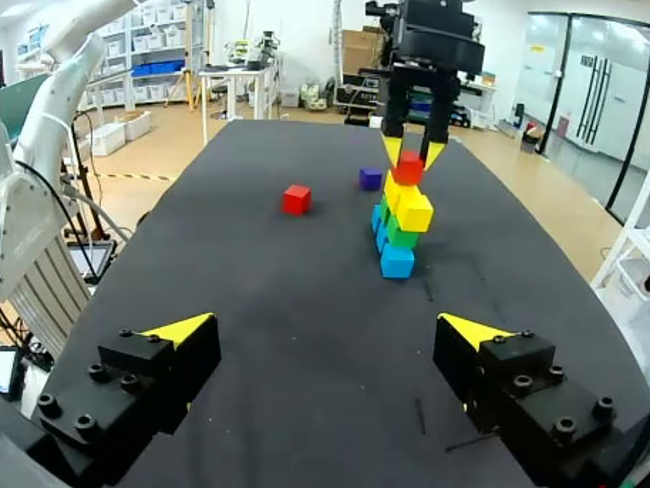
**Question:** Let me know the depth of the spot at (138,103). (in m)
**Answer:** 3.745

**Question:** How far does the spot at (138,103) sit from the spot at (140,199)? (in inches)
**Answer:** 126.9

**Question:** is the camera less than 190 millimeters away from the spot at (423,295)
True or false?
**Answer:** false

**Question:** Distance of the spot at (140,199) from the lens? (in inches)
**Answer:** 70.4

